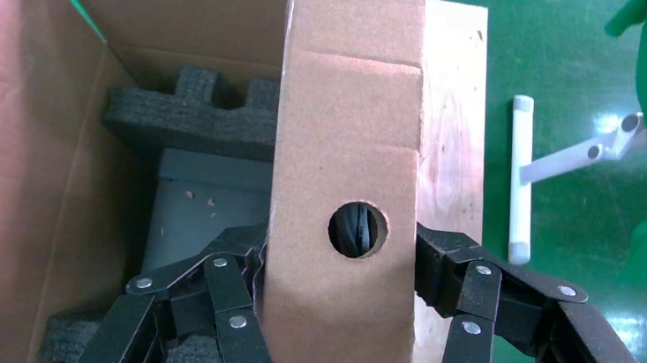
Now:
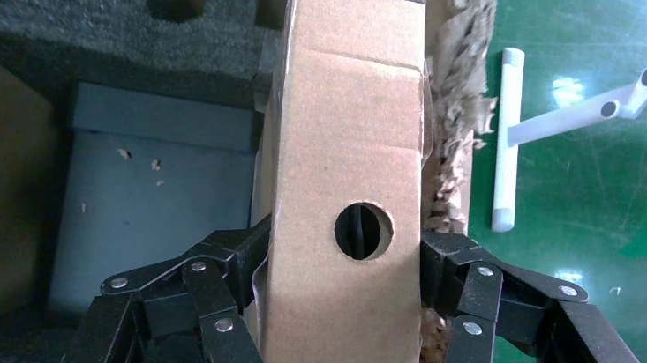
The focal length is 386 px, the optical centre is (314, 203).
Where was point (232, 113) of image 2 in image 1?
[264, 165]
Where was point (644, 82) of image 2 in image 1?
[624, 128]
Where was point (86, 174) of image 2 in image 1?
[165, 208]
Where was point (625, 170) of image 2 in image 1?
[645, 206]
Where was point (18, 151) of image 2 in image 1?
[123, 192]
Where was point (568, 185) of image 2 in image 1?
[585, 220]
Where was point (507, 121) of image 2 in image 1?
[520, 161]
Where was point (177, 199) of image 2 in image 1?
[225, 226]
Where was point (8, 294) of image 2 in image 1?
[111, 290]
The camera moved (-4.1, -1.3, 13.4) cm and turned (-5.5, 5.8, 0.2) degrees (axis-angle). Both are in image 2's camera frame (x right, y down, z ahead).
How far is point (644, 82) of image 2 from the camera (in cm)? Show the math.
Same point in image 1: (624, 128)
Lens distortion: small
With the camera's turn undone = (624, 128) rotated by (5.5, -5.8, -0.2) degrees = (570, 95)
Parallax in x = 570 − 644 = -74 px
Pixels from centre = 570 − 314 = 256 px
Depth = (focal length × move right − pixels from centre × move ahead) ÷ parallax = (386 × (-4.1) − 256 × 13.4) ÷ (-74) = (-1582.6 − 3430.4) ÷ (-74) = -5013 ÷ (-74) = 67.7 cm
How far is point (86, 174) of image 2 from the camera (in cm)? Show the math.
Same point in image 1: (165, 208)
Lens distortion: small
With the camera's turn undone = (165, 208) rotated by (5.5, -5.8, -0.2) degrees = (117, 171)
Parallax in x = 117 − 86 = 31 px
Pixels from centre = 117 − 314 = -197 px
Depth = (focal length × move right − pixels from centre × move ahead) ÷ parallax = (386 × (-4.1) − (-197) × 13.4) ÷ 31 = (-1582.6 − (-2639.8)) ÷ 31 = 1057.2 ÷ 31 = 34.1 cm
